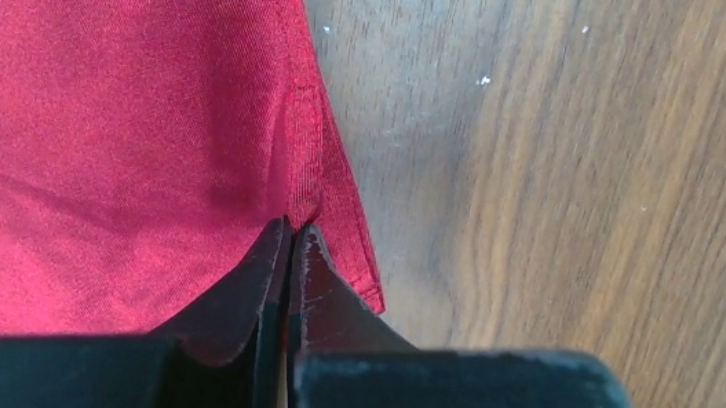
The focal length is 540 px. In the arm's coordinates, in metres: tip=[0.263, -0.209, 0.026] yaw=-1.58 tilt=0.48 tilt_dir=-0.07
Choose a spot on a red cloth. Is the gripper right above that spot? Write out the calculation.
Red cloth: pixel (102, 109)
Going straight down, the gripper lands at: (294, 233)
Offset right in the image ≈ -0.052 m
Offset up in the image ≈ 0.033 m
Image right, in the arm's axes = (cos(yaw), sin(yaw)) = (cos(-1.58), sin(-1.58)) = (-0.009, -1.000)
Image up, in the arm's axes = (-sin(yaw), cos(yaw)) = (1.000, -0.009)
Move = offset right · image right + offset up · image up = -0.052 · (-0.009, -1.000) + 0.033 · (1.000, -0.009) = (0.033, 0.052) m
New position = tip + move = (0.263, -0.209) + (0.033, 0.052) = (0.296, -0.157) m
Distance to move = √(0.033² + 0.052²) = 0.062 m
Lined up (within 0.02 m)? 0.062 ≥ 0.02, so no
